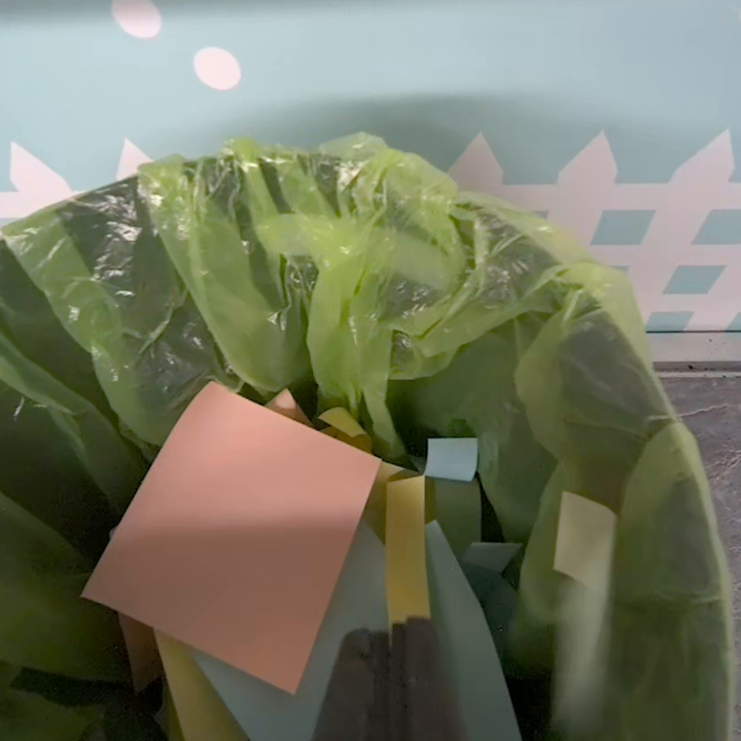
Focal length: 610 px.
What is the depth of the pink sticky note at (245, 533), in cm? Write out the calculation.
Physical size ≈ 7.7 cm
Endpoints: (141, 485), (338, 577)
Size in the image = sqrt((338 - 141)^2 + (577 - 485)^2) = 217 px
Distance = focal length * physical size / size in the image = 610 * 7.7 / 217 = 21.6 cm
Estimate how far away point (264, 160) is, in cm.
18.3
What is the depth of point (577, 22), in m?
0.25
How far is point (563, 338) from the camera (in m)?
0.17
